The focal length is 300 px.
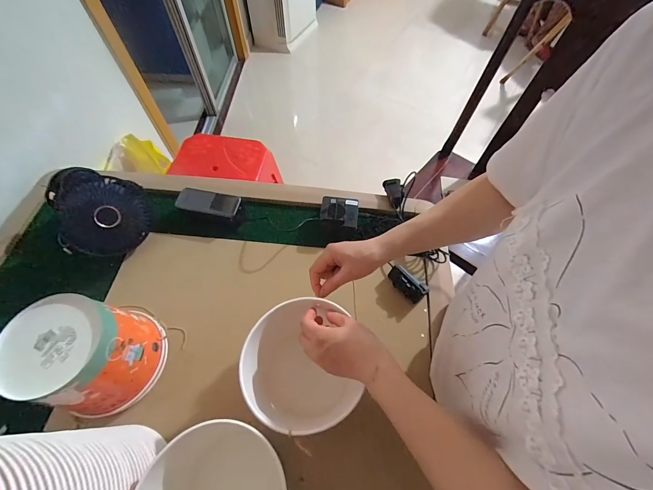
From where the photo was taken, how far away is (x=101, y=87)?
1081 mm

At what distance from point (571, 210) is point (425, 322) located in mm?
362

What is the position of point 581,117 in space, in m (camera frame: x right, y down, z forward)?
(0.206, -0.103, 0.243)

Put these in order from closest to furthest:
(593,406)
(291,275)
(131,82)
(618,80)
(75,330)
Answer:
(593,406) → (618,80) → (75,330) → (291,275) → (131,82)

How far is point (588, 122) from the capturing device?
0.770 feet

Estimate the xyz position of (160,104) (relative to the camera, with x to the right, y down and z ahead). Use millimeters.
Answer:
(-1127, -955, 2039)

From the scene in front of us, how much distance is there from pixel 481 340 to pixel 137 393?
50.1 centimetres

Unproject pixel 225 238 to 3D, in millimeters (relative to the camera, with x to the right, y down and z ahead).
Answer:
(-211, -13, 628)

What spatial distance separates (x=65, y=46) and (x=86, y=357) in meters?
1.111

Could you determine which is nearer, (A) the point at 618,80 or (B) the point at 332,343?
(A) the point at 618,80

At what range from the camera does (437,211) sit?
1.369ft

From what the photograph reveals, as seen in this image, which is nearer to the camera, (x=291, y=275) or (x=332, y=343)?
(x=332, y=343)

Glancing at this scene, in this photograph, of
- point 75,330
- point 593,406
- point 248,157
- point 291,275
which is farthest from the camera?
point 248,157

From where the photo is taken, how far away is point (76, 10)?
34.68 inches

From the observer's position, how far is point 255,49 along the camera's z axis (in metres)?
2.435

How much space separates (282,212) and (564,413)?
54.8 centimetres

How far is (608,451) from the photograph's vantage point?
16.4 centimetres

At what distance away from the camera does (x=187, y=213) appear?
2.036 feet

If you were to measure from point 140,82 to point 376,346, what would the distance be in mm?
1371

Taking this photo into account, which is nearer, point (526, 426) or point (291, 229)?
point (526, 426)

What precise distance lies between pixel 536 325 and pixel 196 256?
0.572 m

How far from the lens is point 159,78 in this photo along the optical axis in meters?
2.117

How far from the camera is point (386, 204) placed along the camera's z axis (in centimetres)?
66.8
